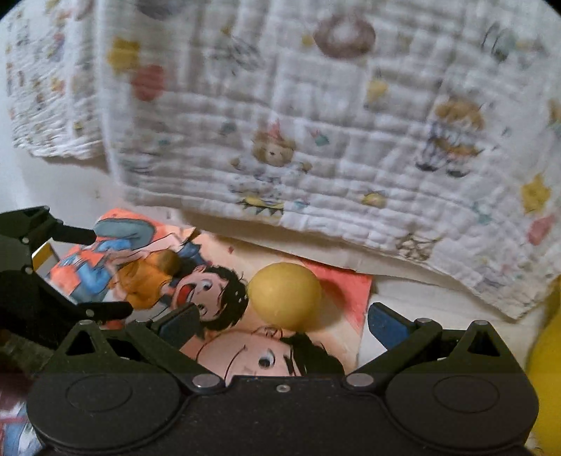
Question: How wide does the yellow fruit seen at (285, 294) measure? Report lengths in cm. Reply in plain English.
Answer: The true width of the yellow fruit seen at (285, 294) is 6.4 centimetres.

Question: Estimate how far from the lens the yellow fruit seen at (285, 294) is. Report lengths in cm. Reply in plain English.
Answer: The yellow fruit seen at (285, 294) appears at a camera distance of 20.1 centimetres.

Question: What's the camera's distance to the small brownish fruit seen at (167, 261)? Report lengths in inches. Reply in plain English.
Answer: Seen from the camera, the small brownish fruit seen at (167, 261) lies at a depth of 10.0 inches.

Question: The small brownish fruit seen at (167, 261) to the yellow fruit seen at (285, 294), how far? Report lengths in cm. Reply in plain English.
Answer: In the real scene, the small brownish fruit seen at (167, 261) and the yellow fruit seen at (285, 294) are separated by 13.4 centimetres, point to point.

